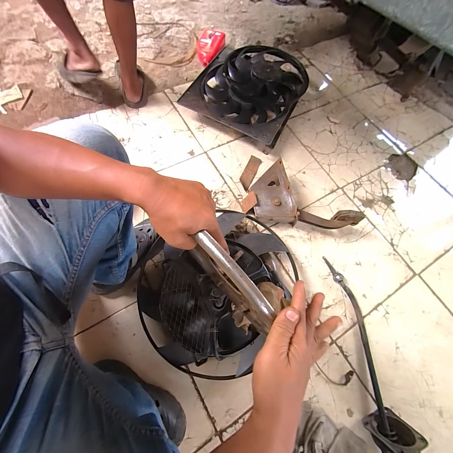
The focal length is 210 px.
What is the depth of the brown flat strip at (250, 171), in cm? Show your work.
Edge pixels: (259, 158), (244, 189)
True span: about 13.9 cm
Span in pixels = sqrt((259 - 244)^2 + (189 - 158)^2) = 34 px
Distance = focal length * true span / span in pixels = 210 * 13.9 / 34 = 85.9 cm
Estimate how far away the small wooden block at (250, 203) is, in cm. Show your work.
Edge pixels: (256, 195), (242, 209)
True span: about 7.3 cm
Span in pixels = sqrt((256 - 242)^2 + (209 - 195)^2) = 20 px
Distance = focal length * true span / span in pixels = 210 * 7.3 / 20 = 76.7 cm
